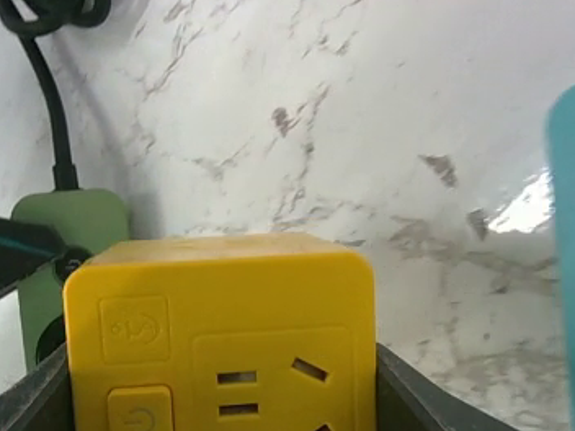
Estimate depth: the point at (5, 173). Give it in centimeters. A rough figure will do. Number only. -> 34
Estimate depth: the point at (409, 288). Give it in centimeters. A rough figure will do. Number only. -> 20
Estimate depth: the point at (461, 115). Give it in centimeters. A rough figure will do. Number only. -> 19
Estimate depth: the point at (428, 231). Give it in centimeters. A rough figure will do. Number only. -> 20
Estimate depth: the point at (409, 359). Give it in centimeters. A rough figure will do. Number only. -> 20
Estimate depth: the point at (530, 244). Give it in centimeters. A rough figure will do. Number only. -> 18
